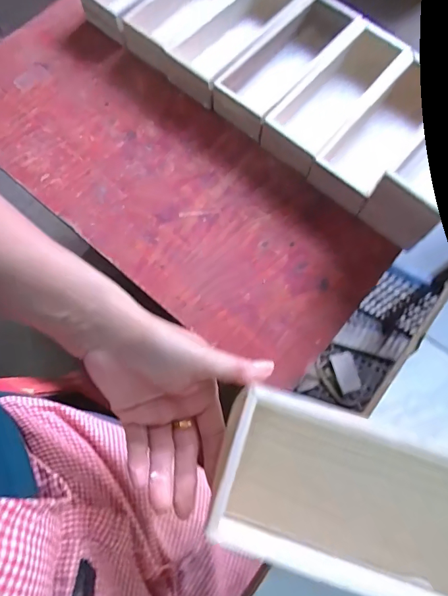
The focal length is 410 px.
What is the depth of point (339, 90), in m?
0.661
